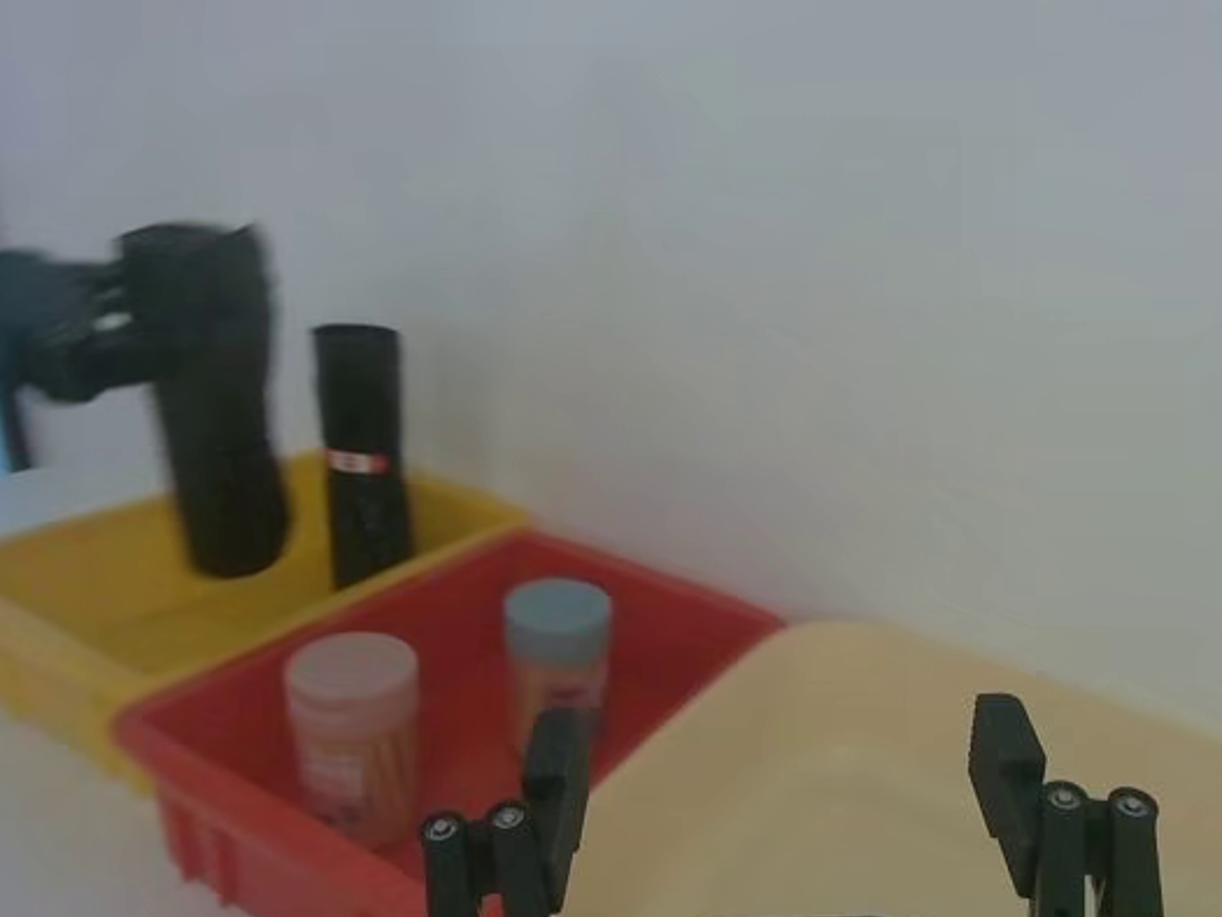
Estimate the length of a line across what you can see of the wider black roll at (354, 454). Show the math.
Real size ≈ 3.8 cm
Edges: (327, 456), (399, 451)
Size in pixels = √((399 - 327)² + (456 - 451)²) = 72 px
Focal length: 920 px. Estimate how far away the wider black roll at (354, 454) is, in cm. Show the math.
Depth = focal length · real size / size in pixels = 920 · 3.8 / 72 = 48.6 cm
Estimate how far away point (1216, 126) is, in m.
0.32
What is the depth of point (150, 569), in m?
0.51
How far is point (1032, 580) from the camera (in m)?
0.42
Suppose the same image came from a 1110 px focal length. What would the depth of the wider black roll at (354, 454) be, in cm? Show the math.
Depth = focal length · real size / size in pixels = 1110 · 3.8 / 72 = 58.6 cm
